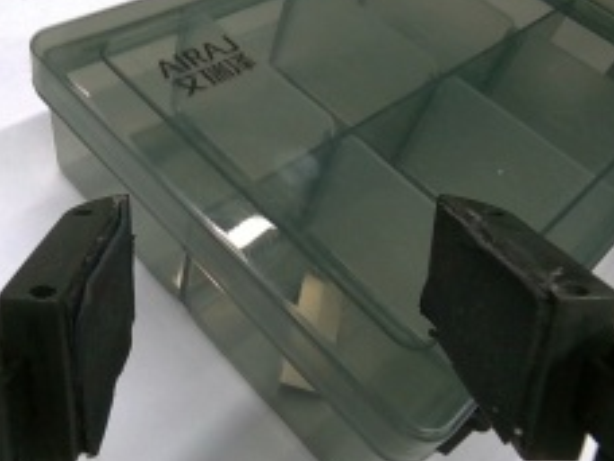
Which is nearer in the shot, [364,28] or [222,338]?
[222,338]

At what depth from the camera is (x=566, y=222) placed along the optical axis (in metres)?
0.15

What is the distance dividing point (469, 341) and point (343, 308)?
0.03 metres

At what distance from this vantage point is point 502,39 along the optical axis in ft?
0.67

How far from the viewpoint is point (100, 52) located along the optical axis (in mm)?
151

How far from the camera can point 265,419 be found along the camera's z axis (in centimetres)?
14.6

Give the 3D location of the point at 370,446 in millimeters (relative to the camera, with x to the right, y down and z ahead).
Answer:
(12, 41, 112)

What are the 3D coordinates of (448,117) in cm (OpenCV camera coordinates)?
(4.3, -3.5, 18.6)

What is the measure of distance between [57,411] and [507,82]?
0.660ft

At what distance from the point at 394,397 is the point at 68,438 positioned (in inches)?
2.48

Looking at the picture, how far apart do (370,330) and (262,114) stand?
2.52 inches

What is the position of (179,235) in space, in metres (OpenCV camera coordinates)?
(-0.029, 0.001, 0.129)

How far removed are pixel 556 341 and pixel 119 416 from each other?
4.07 inches

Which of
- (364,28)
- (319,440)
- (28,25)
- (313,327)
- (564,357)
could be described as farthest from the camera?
(28,25)

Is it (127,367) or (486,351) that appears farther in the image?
(127,367)

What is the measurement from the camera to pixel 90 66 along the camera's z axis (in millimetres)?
146

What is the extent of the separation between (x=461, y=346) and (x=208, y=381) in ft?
0.25

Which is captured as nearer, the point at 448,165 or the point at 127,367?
the point at 127,367

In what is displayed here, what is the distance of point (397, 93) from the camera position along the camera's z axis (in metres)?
0.19

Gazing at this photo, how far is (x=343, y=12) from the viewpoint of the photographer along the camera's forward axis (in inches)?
7.64

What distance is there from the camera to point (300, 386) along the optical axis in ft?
0.44

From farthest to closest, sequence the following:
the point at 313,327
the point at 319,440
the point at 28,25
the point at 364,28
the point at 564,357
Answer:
the point at 28,25
the point at 364,28
the point at 319,440
the point at 313,327
the point at 564,357

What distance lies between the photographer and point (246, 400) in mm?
148
